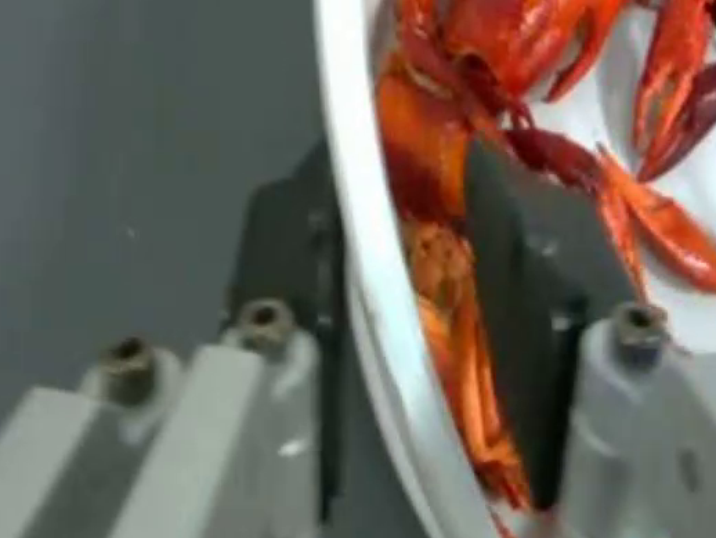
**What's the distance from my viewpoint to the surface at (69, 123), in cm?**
17.9 cm

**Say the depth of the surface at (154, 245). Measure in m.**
0.177 m

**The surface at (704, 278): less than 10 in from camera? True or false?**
true

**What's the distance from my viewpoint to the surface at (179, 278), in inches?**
7.0 in

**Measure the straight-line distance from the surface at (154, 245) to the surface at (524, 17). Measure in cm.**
10.3 cm

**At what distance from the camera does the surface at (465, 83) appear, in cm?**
15.1 cm

